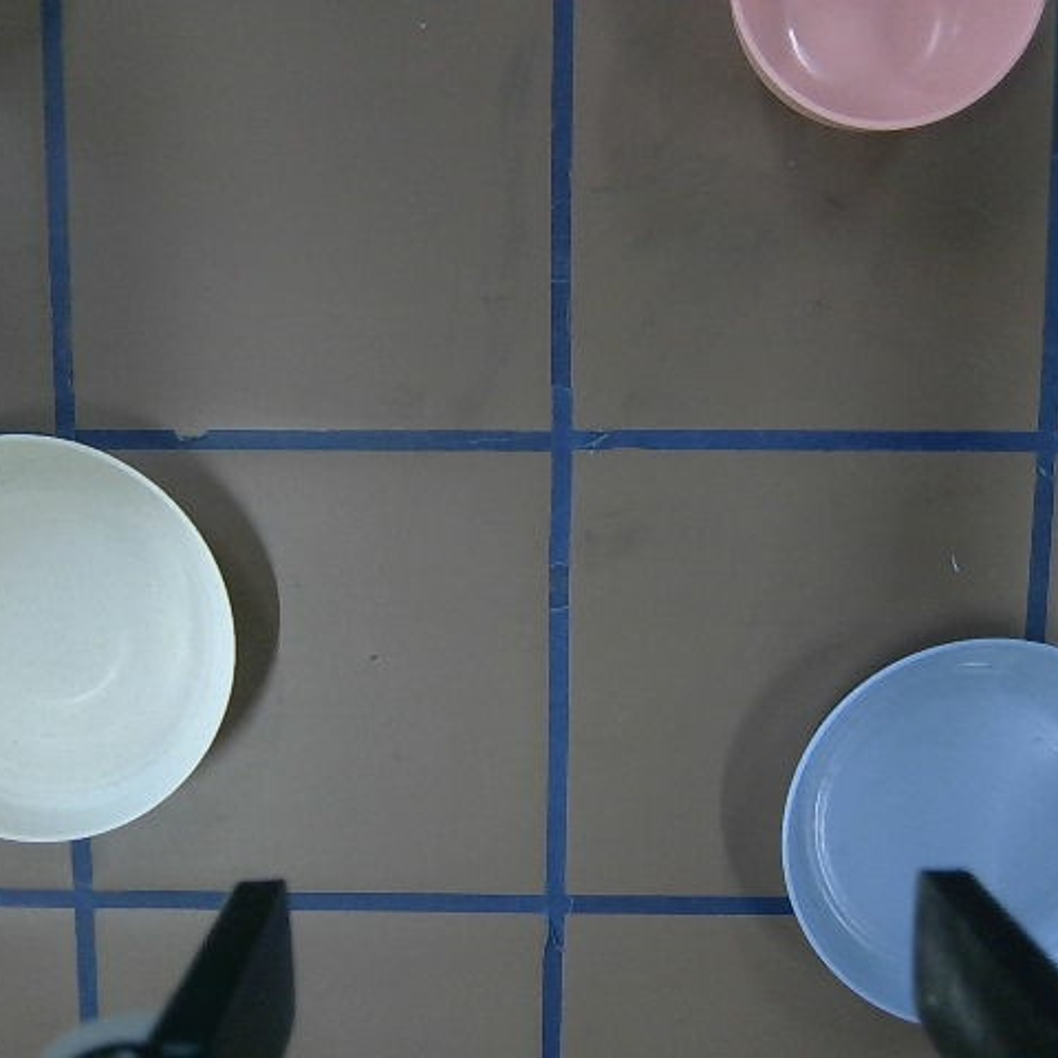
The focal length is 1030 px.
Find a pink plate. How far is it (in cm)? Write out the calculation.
Location: (856, 65)
Opposite edges: (752, 65), (1012, 65)
Apparent span = 1012 − 752 = 260 px
Real span ≈ 11.1 cm
Depth = focal length × real span / apparent span = 1030 × 11.1 / 260 = 44.0 cm
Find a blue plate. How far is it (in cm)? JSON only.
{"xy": [997, 759], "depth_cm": 51.5}
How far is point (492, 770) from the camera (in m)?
0.53
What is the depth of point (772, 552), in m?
0.51
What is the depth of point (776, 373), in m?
0.50
